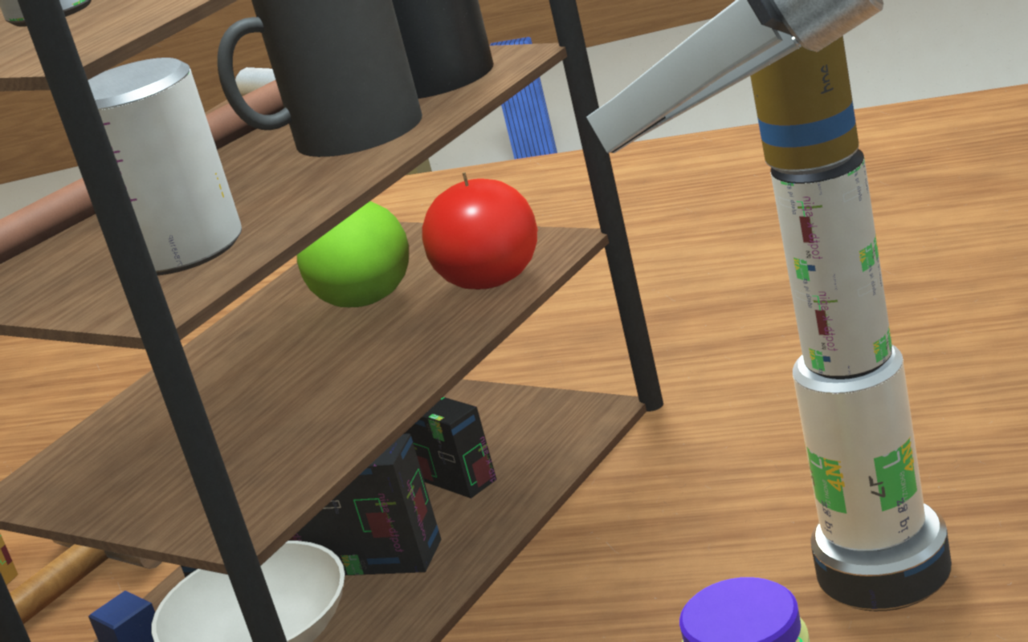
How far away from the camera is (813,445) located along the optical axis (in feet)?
3.325

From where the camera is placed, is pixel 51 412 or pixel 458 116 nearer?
pixel 458 116

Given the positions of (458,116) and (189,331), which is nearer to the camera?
(189,331)

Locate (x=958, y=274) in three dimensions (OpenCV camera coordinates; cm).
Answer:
(37.7, -3.9, 141.0)

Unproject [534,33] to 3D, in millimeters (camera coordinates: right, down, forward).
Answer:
(57, -805, 4651)

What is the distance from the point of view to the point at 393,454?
114.8 centimetres

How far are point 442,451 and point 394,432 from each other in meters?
0.194

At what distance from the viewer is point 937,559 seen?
1.027 meters

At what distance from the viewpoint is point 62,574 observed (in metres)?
1.266

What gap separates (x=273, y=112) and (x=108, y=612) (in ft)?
1.214

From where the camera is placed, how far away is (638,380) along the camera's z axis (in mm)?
1313

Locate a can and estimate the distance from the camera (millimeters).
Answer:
[168, 162], 940 millimeters

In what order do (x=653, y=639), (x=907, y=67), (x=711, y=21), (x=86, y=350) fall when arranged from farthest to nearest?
(x=907, y=67), (x=86, y=350), (x=653, y=639), (x=711, y=21)

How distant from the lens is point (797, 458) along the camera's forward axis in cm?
121.2

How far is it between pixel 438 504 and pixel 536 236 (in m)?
0.219

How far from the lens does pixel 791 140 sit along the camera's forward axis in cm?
91.4

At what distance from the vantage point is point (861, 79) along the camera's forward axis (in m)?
3.939

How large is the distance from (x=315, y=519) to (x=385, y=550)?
55mm
